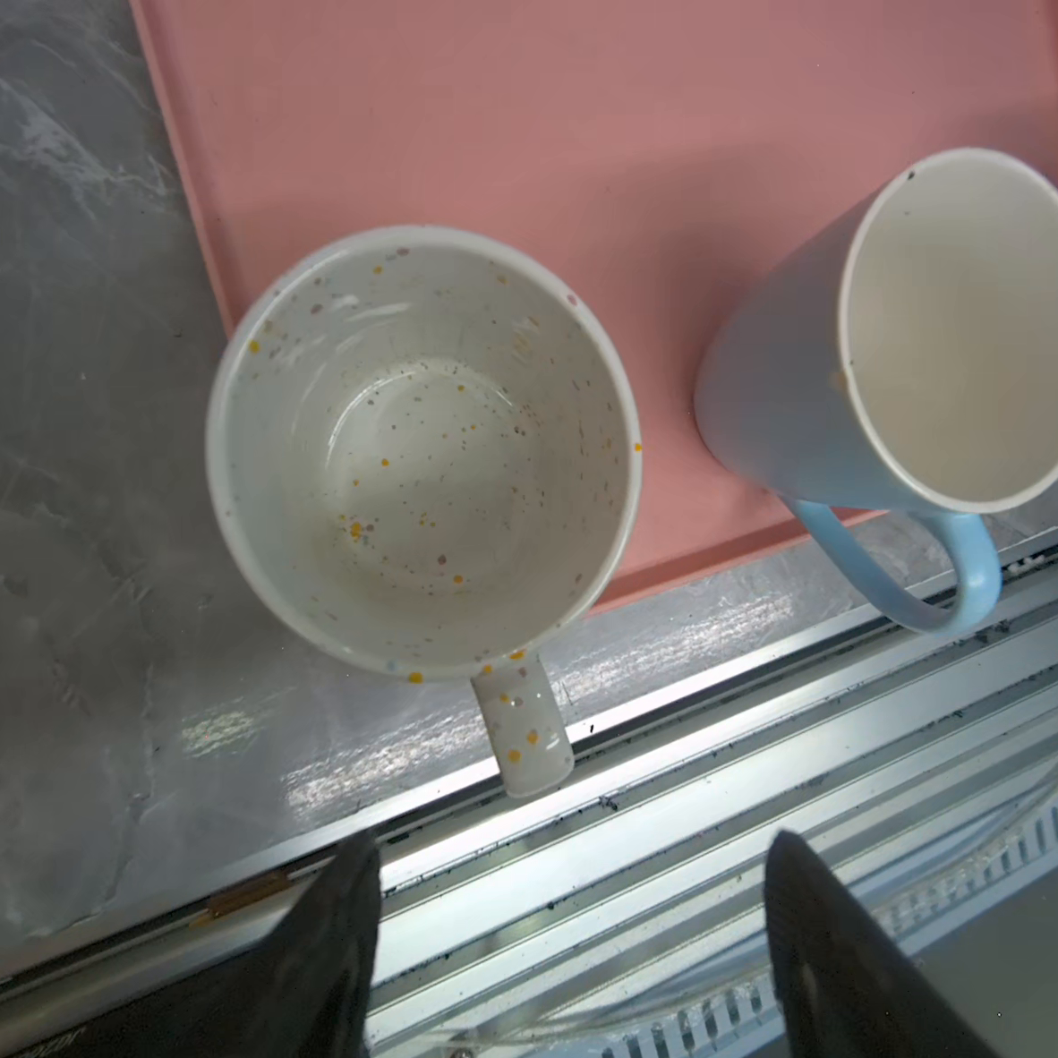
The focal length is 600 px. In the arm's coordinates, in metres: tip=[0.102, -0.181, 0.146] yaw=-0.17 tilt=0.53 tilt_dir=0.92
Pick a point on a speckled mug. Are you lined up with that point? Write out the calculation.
Speckled mug: at (427, 449)
Spot straight below the gripper: (517, 761)
Gap right in the picture: about -0.017 m
Gap up in the picture: about 0.075 m
Picture right, in the arm's axes = (cos(yaw), sin(yaw)) = (cos(-0.17), sin(-0.17)) = (0.986, -0.169)
Picture up, in the arm's axes = (-sin(yaw), cos(yaw)) = (0.169, 0.986)
Move = gap right * picture right + gap up * picture up = -0.017 * (0.986, -0.169) + 0.075 * (0.169, 0.986) = (-0.004, 0.077) m
Target = tip + move = (0.102, -0.181) + (-0.004, 0.077) = (0.098, -0.104) m
Length of the move = sqrt((-0.004)^2 + 0.077^2) = 0.077 m
Lined up (within 0.02 m)? 0.077 >= 0.02, so no
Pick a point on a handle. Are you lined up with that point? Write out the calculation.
Handle: at (958, 531)
Spot straight below the gripper: (517, 761)
Gap right in the picture: about 0.118 m
Gap up in the picture: about 0.049 m
Picture right, in the arm's axes = (cos(yaw), sin(yaw)) = (cos(-0.17), sin(-0.17)) = (0.986, -0.169)
Picture up, in the arm's axes = (-sin(yaw), cos(yaw)) = (0.169, 0.986)
Move = gap right * picture right + gap up * picture up = 0.118 * (0.986, -0.169) + 0.049 * (0.169, 0.986) = (0.125, 0.028) m
Target = tip + move = (0.102, -0.181) + (0.125, 0.028) = (0.227, -0.153) m
Length of the move = sqrt(0.125^2 + 0.028^2) = 0.128 m
Lined up (within 0.02 m)? 0.128 >= 0.02, so no
